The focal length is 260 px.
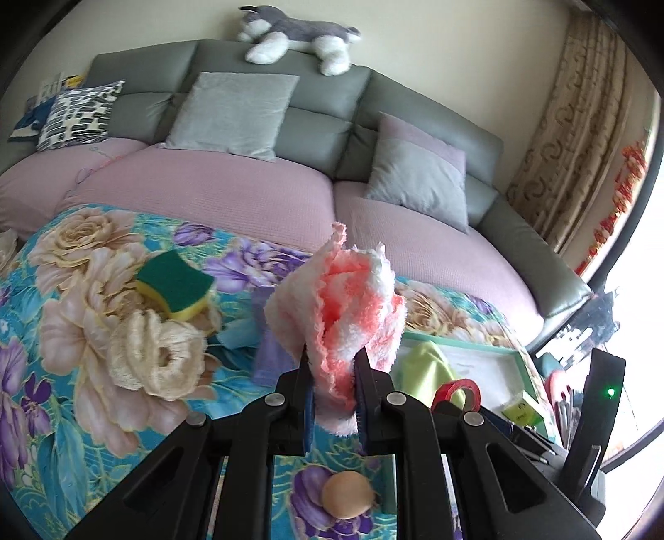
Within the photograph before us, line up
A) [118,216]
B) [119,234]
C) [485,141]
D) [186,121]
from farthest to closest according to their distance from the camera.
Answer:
[485,141]
[186,121]
[118,216]
[119,234]

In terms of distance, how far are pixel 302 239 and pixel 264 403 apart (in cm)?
42.7

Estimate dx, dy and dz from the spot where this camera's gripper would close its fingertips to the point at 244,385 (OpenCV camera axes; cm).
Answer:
(-8.7, 6.6, 10.4)

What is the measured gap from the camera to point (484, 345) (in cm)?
34.9

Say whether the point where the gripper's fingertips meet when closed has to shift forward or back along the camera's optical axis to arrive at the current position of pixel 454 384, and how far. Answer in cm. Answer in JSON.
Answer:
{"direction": "forward", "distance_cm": 7.0}

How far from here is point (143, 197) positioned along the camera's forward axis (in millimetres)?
403

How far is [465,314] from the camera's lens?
45.4 centimetres

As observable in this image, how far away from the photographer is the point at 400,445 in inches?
2.45

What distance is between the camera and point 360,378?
9.1 centimetres

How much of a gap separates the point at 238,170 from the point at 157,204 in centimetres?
25.7

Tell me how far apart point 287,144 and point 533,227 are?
4.073 ft

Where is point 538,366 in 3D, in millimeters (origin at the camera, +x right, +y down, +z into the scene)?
(906, 353, 799)

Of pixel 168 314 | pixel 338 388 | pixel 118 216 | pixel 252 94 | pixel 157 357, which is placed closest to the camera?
pixel 338 388

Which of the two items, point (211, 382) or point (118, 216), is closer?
point (211, 382)

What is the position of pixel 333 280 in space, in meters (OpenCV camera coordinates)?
(0.001, -0.002, 0.103)

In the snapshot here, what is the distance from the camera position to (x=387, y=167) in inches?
29.28

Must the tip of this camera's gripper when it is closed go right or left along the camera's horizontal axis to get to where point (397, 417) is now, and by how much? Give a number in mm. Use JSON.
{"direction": "right", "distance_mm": 21}

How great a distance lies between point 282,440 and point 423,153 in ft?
3.01

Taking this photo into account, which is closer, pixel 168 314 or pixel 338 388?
pixel 338 388

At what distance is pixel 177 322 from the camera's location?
0.717ft

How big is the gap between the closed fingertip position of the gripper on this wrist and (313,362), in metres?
0.04

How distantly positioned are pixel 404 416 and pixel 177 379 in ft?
0.71

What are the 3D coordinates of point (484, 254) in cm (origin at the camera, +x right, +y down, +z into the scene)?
(51.9, -10.5, 74.3)

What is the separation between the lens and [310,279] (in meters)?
0.11

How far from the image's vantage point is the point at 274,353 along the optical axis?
22.3cm

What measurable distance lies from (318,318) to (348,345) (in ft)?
0.05

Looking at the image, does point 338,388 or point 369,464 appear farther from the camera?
point 369,464
